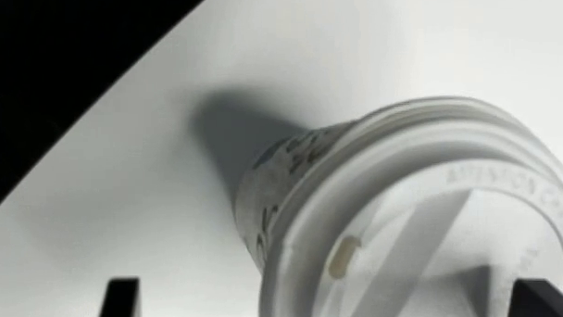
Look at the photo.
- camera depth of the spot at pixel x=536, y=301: 15 cm
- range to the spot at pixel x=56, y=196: 26 cm
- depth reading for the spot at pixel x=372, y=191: 16 cm
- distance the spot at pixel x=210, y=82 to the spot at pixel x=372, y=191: 13 cm
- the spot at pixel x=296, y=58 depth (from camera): 28 cm
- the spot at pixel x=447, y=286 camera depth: 16 cm
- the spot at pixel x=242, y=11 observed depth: 27 cm
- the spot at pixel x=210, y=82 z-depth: 27 cm
